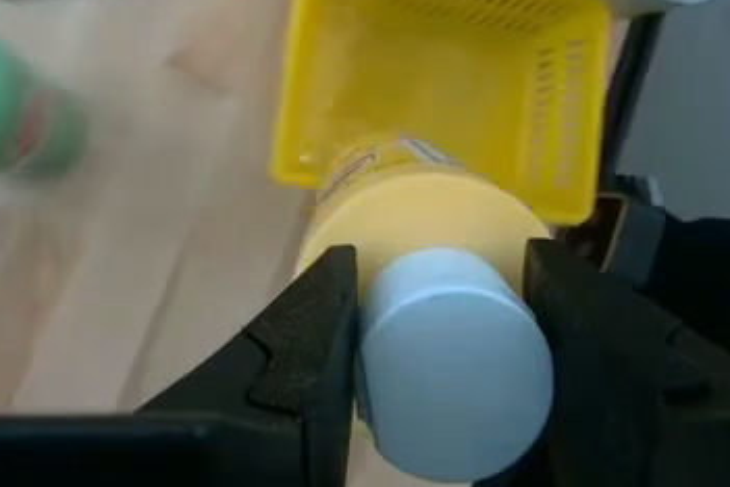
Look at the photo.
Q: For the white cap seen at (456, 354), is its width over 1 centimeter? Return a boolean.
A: True
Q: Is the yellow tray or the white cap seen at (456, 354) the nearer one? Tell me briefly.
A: It looks like the white cap is nearer.
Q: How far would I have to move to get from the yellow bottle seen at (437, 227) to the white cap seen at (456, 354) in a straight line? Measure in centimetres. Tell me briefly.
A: Just about 3 centimeters.
